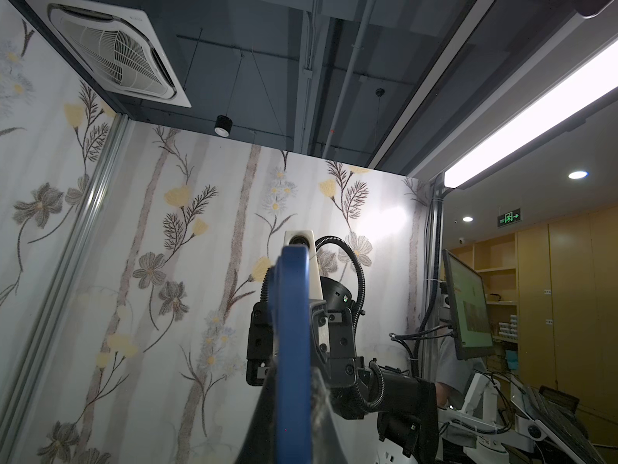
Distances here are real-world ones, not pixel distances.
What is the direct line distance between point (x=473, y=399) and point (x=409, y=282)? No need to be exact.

I'd say 77 centimetres.

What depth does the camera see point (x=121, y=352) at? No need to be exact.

About 68 centimetres from the camera.

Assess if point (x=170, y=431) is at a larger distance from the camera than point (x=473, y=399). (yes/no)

no

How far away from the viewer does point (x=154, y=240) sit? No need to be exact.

Approximately 75 centimetres.

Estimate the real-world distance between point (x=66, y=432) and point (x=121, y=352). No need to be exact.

About 21 centimetres, straight-line.

